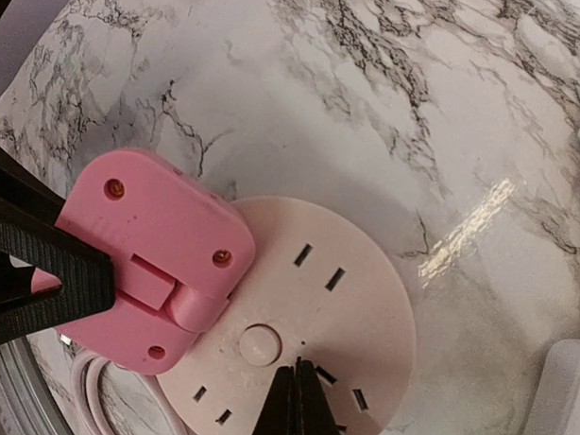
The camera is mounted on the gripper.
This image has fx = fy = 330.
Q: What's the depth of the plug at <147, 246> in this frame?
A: Looks like 84mm.
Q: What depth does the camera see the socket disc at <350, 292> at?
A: The camera is 96mm from the socket disc at <350, 292>.
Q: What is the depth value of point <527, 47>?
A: The depth is 111mm.
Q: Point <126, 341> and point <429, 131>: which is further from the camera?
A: point <429, 131>
